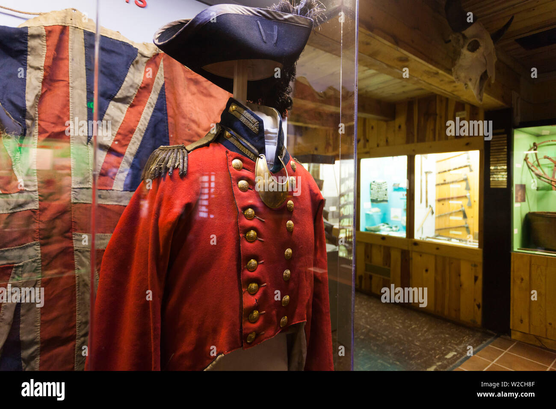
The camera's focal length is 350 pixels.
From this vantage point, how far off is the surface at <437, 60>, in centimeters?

approximately 221.4 centimeters

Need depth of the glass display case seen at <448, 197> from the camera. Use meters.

approximately 3.655 meters

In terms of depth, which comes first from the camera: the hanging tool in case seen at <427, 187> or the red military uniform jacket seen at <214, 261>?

the red military uniform jacket

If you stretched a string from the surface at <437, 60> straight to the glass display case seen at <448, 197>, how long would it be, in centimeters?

approximately 182.8 centimeters

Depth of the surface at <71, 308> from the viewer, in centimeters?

approximately 110.4 centimeters

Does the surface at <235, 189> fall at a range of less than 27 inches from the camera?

no

